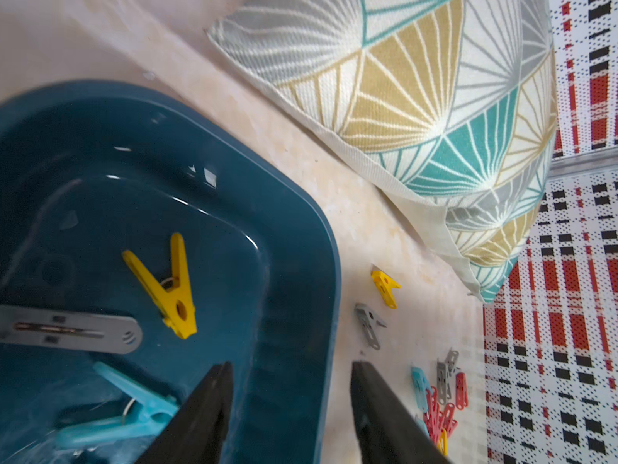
How far forward, along the gripper's axis, is the yellow clothespin located at (174, 302) from the tips of the jaws? I need it in cm. Number only. 4.9
How far should the fingers shift up or down, in the wrist frame, to be in line with the cushion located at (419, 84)? I need it in cm. Number only. Use signs: + is up. +9.0
Which direction, left or right, aligns the end effector with the cushion? right
What's the approach-axis offset to the cushion from the fingertips? I need it in cm. Number only. 10.5
I'm aiming for the yellow clothespin located at (174, 302): left or right from here? left
